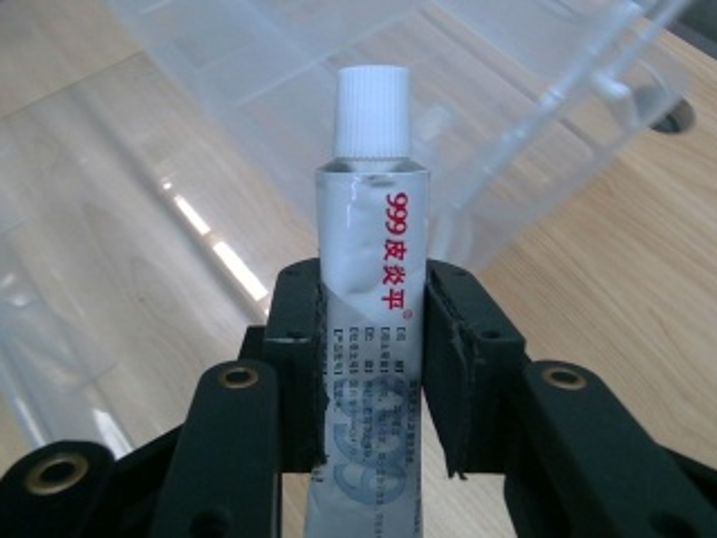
- true distance the white cap @ <370, 108> to the surface at <547, 382>: 54 millimeters
- distance camera to the white cap @ <370, 108>: 87 millimeters
- 3D dist the surface at <563, 406> to the surface at <348, 119>: 58 millimeters
- farther item, the surface at <348, 119> vs the surface at <86, 104>: the surface at <86, 104>
- distance from the surface at <287, 404> to the surface at <305, 411>: 3 millimeters
- the surface at <272, 167> vs the surface at <287, 404> depth delta: 262 millimeters
- the surface at <547, 382> depth from viewpoint: 71 millimeters
- depth reading for the surface at <563, 406>: 66 millimeters
